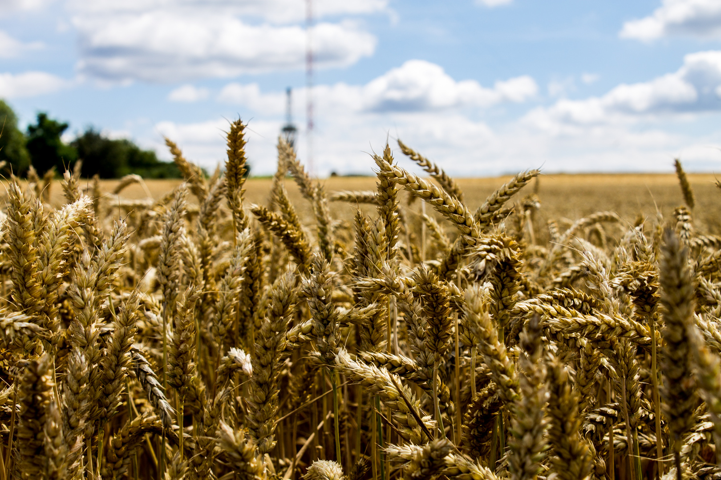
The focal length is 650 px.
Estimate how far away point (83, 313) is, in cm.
75.3
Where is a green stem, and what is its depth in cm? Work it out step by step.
Position in the image: (655, 395)
Edge pixels: (651, 314), (660, 477)
Size in the image = √((660 - 651)² + (477 - 314)²) = 163 px
Real size ≈ 19.0 cm
Depth = focal length × real size / size in the image = 650 × 19.0 / 163 = 75.8 cm
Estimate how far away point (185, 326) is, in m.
0.767
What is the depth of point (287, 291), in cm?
76.0
